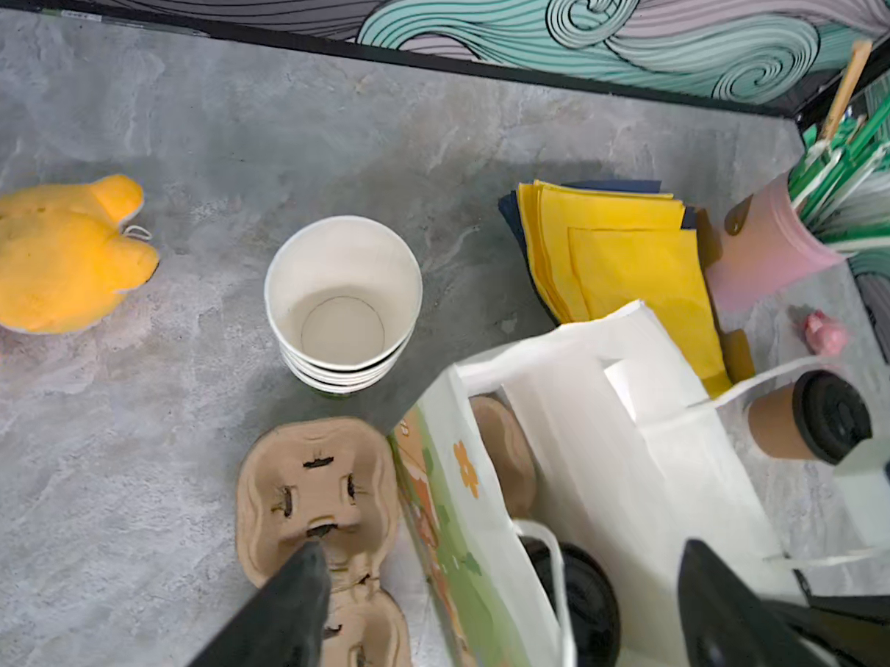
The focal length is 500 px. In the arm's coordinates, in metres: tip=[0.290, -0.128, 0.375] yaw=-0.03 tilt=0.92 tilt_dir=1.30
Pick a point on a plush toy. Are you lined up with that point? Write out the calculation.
Plush toy: pixel (23, 259)
Spot straight below the gripper: (369, 528)
Gap right in the picture ≈ -0.248 m
Gap up in the picture ≈ 0.159 m
Picture right, in the arm's axes = (cos(yaw), sin(yaw)) = (cos(-0.03), sin(-0.03)) = (1.000, -0.030)
Picture up, in the arm's axes = (-sin(yaw), cos(yaw)) = (0.030, 1.000)
Move = gap right · picture right + gap up · picture up = -0.248 · (1.000, -0.030) + 0.159 · (0.030, 1.000) = (-0.243, 0.166) m
New position = tip + move = (0.290, -0.128) + (-0.243, 0.166) = (0.047, 0.038) m
Length of the move = √((-0.243)² + 0.166²) = 0.294 m
Lined up (within 0.02 m)? 0.294 ≥ 0.02, so no
